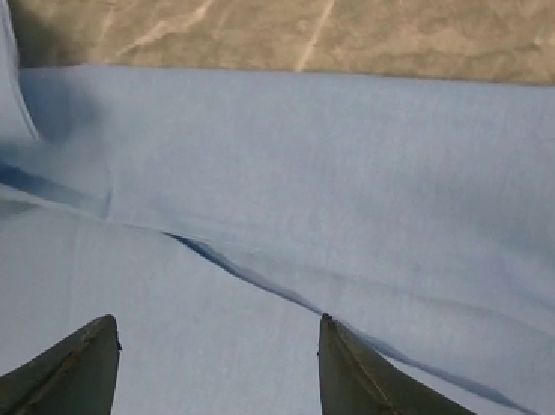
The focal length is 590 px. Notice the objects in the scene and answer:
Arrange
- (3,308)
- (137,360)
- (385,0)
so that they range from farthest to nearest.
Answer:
(3,308) → (137,360) → (385,0)

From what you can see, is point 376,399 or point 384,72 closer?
point 376,399

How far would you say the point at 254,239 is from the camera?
0.282 meters

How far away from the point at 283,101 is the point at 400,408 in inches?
8.17

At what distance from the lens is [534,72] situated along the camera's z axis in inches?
9.78

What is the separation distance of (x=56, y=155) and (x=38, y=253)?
5.7cm

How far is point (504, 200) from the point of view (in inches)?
9.85

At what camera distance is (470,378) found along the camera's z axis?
253mm

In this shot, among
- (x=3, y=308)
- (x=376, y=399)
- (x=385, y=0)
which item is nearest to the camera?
(x=376, y=399)

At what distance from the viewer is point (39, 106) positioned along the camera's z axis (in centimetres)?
31.3

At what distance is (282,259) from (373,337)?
0.055m

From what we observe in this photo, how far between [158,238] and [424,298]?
0.432 feet

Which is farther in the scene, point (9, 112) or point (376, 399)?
point (9, 112)

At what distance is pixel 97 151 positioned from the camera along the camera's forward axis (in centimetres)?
30.7

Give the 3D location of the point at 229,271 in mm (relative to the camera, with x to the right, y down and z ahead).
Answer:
(-23, 31, 284)

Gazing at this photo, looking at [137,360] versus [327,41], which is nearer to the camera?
[327,41]

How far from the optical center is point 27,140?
295mm

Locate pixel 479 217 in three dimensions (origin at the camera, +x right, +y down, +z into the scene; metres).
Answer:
(0.084, 0.004, 0.253)

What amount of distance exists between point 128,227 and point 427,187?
0.149m

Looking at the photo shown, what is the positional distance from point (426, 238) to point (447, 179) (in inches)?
1.03

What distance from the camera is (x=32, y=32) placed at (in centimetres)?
32.6

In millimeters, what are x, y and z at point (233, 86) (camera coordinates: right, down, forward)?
(-21, -57, 286)

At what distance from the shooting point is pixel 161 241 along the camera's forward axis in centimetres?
29.5
